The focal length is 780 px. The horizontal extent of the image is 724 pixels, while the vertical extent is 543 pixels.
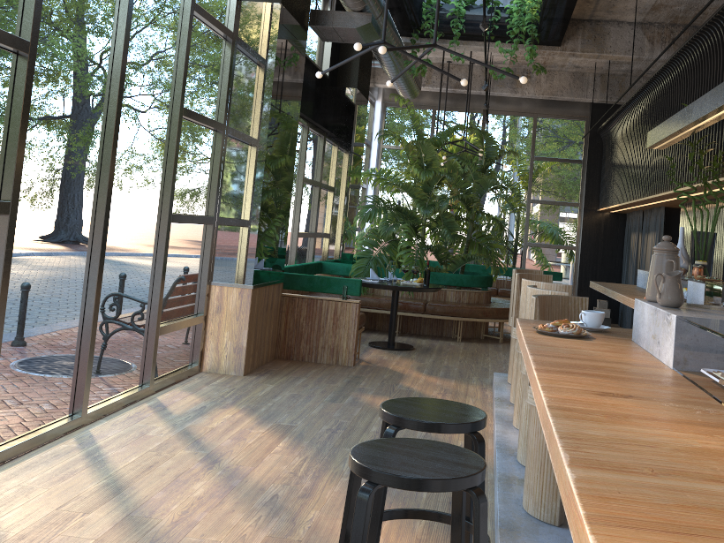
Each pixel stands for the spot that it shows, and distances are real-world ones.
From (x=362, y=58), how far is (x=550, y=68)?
13.7 ft

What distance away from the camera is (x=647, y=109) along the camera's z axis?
33.1 feet

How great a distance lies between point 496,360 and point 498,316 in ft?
4.64

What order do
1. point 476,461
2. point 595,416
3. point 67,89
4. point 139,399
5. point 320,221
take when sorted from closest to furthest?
1. point 595,416
2. point 476,461
3. point 67,89
4. point 139,399
5. point 320,221

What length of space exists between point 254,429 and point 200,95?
9.09ft

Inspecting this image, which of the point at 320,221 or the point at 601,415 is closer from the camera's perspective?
the point at 601,415

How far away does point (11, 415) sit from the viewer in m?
4.43

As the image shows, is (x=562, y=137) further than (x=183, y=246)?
Yes

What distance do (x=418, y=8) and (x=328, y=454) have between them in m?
6.38

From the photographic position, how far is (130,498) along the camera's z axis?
3.93 meters

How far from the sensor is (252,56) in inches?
270

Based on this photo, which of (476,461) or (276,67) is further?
(276,67)

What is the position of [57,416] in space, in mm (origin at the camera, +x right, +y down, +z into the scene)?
(-1786, 841, 4898)

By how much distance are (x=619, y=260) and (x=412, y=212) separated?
4.86m

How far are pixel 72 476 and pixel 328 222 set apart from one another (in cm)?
697

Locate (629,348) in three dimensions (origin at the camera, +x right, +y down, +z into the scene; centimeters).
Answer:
(88, 25, 257)

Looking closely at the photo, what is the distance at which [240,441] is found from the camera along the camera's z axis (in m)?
5.01

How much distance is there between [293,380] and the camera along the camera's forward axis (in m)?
6.93

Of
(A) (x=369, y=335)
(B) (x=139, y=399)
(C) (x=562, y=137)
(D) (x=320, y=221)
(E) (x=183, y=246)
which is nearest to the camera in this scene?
(B) (x=139, y=399)

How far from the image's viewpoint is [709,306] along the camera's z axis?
105 inches

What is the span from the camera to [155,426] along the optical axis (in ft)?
17.1

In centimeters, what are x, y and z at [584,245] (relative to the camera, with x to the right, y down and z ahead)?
(410, -48, 1421)

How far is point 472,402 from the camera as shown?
6622 millimetres
